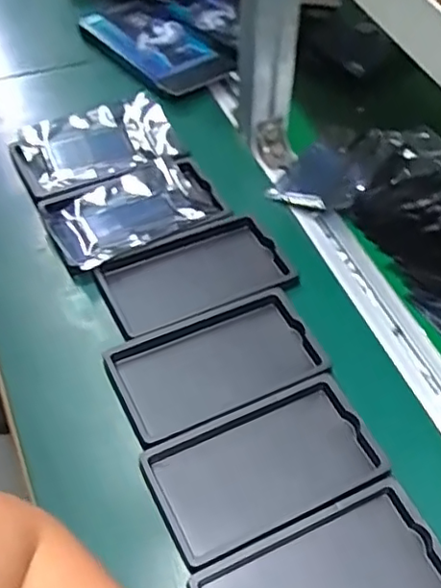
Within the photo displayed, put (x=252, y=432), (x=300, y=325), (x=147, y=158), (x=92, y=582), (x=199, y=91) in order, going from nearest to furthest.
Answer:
1. (x=92, y=582)
2. (x=252, y=432)
3. (x=300, y=325)
4. (x=147, y=158)
5. (x=199, y=91)

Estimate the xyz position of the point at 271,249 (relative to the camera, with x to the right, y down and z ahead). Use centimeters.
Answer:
(4.6, -3.7, 55.1)

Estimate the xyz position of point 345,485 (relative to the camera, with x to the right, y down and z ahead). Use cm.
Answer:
(8.6, 13.2, 39.7)

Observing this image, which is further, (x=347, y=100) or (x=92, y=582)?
(x=347, y=100)

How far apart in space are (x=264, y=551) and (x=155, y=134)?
44.0 cm

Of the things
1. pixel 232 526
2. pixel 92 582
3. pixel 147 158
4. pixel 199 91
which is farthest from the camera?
pixel 199 91

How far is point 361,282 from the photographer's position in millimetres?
548

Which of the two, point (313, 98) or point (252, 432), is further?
point (313, 98)

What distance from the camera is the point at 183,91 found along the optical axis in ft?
2.37

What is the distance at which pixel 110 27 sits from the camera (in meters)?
0.78

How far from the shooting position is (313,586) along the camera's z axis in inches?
14.34

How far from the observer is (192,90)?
715mm

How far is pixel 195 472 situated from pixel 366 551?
12.8 cm

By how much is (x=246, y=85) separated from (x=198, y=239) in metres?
0.17

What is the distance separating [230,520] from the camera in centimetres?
37.8

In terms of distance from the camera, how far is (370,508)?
1.282 ft

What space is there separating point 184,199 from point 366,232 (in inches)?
6.91

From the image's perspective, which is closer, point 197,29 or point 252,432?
point 252,432

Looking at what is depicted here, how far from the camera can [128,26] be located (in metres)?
0.79

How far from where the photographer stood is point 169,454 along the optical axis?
1.377 ft

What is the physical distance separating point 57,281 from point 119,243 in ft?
0.21

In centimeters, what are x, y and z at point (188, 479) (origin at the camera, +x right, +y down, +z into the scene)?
(-2.2, 12.9, 40.5)
